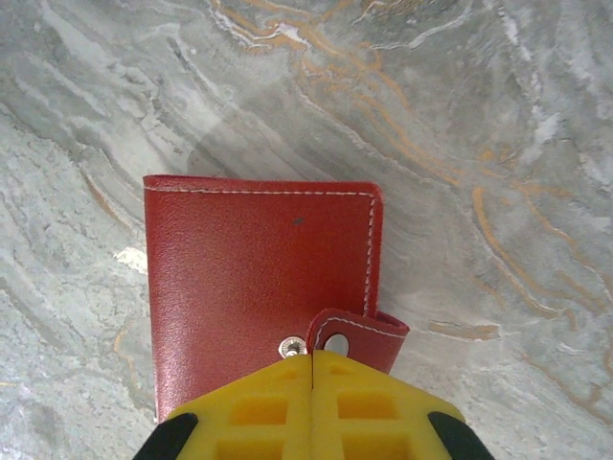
Comparing the spot at (288, 156) and the card holder at pixel (259, 278), the more distant object is the spot at (288, 156).
The spot at (241, 171) is at a depth of 5.0 inches.
The camera is separated from the spot at (556, 106) by 4.5 inches.
In this image, the spot at (584, 379) is behind the spot at (330, 299) by roughly 1.4 inches.
The distance between the camera and the spot at (173, 202) comes out to 3.9 inches.
From the viewpoint of this photo, the spot at (215, 66) is 4.7 inches away.
The 3D distance between the card holder at pixel (259, 278) and the spot at (584, 379) comes to 4.8 inches.
